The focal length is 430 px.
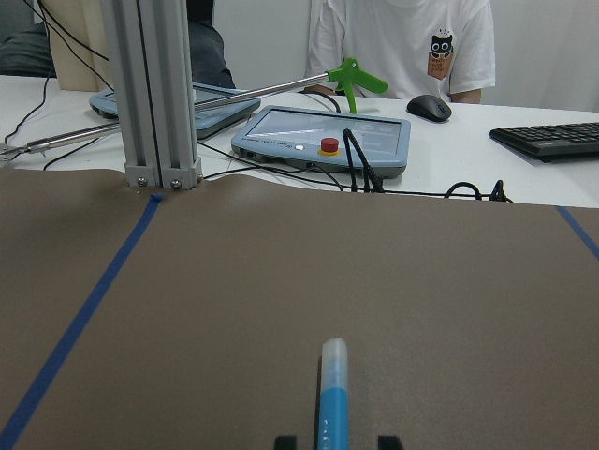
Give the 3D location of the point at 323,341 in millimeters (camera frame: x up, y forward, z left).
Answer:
(-77, 280, -15)

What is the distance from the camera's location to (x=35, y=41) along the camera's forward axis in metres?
1.158

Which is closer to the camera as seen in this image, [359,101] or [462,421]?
[462,421]

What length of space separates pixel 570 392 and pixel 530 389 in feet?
0.079

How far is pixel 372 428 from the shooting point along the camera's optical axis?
0.231m

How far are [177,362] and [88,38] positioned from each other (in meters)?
0.941

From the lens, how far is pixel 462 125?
948mm

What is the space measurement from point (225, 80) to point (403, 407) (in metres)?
1.105

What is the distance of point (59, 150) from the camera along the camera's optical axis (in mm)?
737

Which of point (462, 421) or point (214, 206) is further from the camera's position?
point (214, 206)

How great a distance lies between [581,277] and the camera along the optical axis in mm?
350

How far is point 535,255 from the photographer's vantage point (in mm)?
373

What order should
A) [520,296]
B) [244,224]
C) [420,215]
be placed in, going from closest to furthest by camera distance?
[520,296] → [244,224] → [420,215]

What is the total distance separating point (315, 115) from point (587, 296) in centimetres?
63.0

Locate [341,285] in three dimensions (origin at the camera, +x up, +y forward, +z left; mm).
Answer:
(-47, 328, -31)

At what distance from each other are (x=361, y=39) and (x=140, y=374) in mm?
1164

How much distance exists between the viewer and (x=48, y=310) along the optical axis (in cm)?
29.0

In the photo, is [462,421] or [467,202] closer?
[462,421]

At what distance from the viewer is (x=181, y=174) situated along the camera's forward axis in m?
0.413

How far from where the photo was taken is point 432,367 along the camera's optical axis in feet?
0.877

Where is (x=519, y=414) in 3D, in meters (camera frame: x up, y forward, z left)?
(-0.108, 0.243, -0.124)

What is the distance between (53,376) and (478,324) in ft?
0.892

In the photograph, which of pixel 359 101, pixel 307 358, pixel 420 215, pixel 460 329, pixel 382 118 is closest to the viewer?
pixel 307 358
